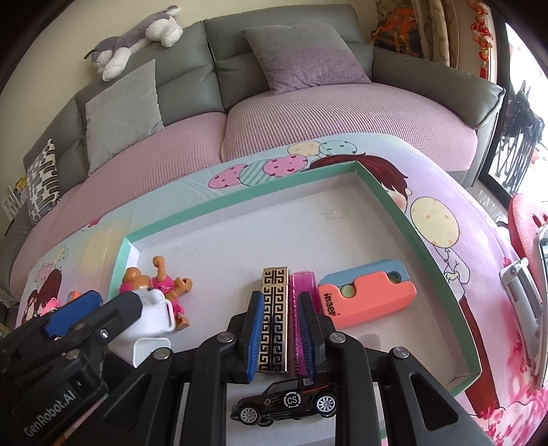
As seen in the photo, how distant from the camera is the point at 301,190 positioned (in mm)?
220

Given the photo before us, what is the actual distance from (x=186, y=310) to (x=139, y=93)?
87.0 centimetres

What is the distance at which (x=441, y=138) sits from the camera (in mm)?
382

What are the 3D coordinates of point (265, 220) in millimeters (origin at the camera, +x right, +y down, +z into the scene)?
(-13, -23, 216)

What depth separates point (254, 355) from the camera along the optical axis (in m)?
0.076

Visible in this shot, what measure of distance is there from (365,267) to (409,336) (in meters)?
0.065

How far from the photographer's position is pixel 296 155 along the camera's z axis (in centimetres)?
29.4

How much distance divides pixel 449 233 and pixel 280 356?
190mm

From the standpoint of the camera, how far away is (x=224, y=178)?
0.292 metres

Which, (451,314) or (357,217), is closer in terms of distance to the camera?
(451,314)

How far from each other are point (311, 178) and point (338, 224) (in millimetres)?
57

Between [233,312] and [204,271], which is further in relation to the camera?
[204,271]

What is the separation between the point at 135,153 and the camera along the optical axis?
1.692 feet

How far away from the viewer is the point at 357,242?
18.1cm

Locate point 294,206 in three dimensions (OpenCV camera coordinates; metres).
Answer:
(0.017, -0.038, 0.220)

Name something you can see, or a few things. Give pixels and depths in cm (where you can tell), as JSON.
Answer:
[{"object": "coral-and-blue plastic case", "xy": [366, 295], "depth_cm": 13.0}, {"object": "white charger block", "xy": [151, 348]}, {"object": "small black toy car", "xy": [284, 401], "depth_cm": 9.4}, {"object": "translucent pink lighter", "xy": [304, 282], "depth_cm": 15.6}, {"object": "gold-and-black patterned lighter", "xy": [274, 319], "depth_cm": 13.8}]

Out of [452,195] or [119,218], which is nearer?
[452,195]

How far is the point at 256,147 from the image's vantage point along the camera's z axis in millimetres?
390
